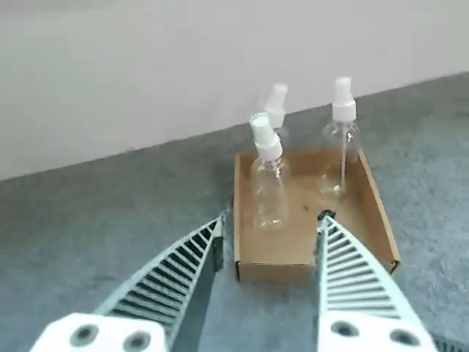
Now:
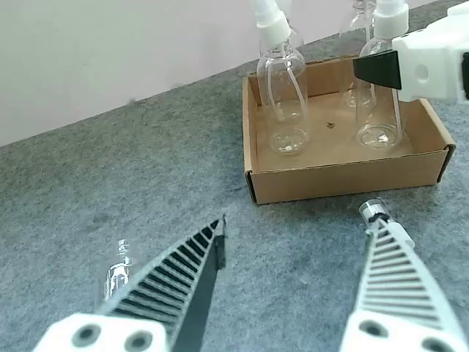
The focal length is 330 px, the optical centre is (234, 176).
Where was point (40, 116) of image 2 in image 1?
[41, 157]
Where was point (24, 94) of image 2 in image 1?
[29, 137]
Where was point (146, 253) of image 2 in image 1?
hidden
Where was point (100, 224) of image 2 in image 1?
[100, 282]
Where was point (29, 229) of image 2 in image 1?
[31, 280]
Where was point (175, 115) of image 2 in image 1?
[170, 173]
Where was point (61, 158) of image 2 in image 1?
[61, 204]
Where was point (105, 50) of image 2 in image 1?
[111, 108]
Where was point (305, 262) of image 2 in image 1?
[276, 341]
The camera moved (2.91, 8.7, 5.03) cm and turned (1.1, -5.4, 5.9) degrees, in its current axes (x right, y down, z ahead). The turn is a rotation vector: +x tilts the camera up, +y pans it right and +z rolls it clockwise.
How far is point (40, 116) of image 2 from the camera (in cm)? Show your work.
In image 1: (41, 157)
Lens distortion: small
With the camera's turn undone = (41, 157) rotated by (-1.1, 5.4, -5.9) degrees = (80, 182)
Shift in y = 182 − 116 = 66 px
Pixels from centre = 182 − 176 = 6 px
Depth = (focal length × move down − pixels from centre × move ahead) / shift = (330 × 8.7 − 6 × 5.03) / 66 = (2871 − 30.18) / 66 = 2840.82 / 66 = 43.0 cm
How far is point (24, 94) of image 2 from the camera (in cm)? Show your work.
In image 1: (29, 137)
Lens distortion: small
With the camera's turn undone = (29, 137) rotated by (-1.1, 5.4, -5.9) degrees = (68, 164)
Shift in y = 164 − 94 = 70 px
Pixels from centre = 164 − 176 = -12 px
Depth = (focal length × move down − pixels from centre × move ahead) / shift = (330 × 8.7 − (-12) × 5.03) / 70 = (2871 − (-60.36)) / 70 = 2931.36 / 70 = 41.9 cm
